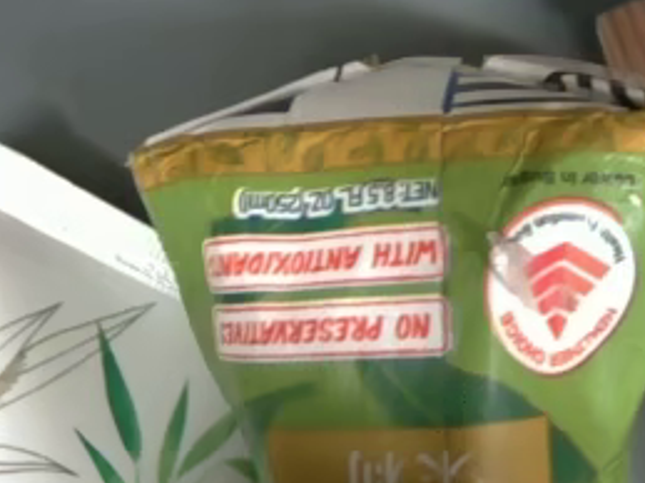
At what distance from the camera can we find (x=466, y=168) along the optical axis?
0.207 feet

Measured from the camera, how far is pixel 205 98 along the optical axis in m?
0.121

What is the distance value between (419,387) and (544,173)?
0.020m

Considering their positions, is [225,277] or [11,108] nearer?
[225,277]

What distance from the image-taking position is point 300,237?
0.066 meters

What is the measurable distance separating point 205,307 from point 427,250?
20mm

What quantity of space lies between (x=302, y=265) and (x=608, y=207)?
0.082 ft

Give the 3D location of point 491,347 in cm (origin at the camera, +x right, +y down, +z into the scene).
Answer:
(1.4, 0.8, 6.3)

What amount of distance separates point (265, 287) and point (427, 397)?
0.052 feet

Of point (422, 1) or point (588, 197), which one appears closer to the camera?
point (588, 197)

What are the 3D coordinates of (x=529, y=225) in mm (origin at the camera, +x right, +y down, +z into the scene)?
(16, -1, 63)

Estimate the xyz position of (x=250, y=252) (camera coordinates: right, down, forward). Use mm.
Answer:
(-6, 1, 67)

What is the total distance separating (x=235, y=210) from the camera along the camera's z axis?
0.221ft

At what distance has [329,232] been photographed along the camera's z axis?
6.5 centimetres

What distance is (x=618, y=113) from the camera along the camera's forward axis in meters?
0.063

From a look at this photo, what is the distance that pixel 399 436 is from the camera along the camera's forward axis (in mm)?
65

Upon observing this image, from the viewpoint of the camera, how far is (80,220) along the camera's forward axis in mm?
115

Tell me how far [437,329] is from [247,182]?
0.019 metres

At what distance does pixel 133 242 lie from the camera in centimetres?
11.4

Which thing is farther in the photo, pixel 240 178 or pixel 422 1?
pixel 422 1
